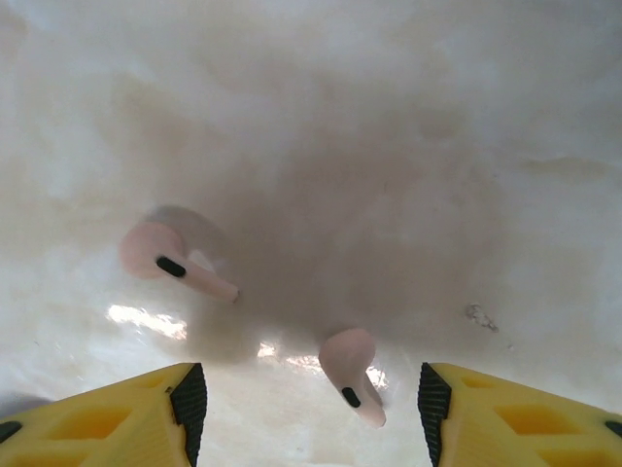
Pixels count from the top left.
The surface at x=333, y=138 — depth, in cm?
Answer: 10.1 cm
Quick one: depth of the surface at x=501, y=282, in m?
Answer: 0.108 m
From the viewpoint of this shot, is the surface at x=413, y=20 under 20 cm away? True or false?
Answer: true
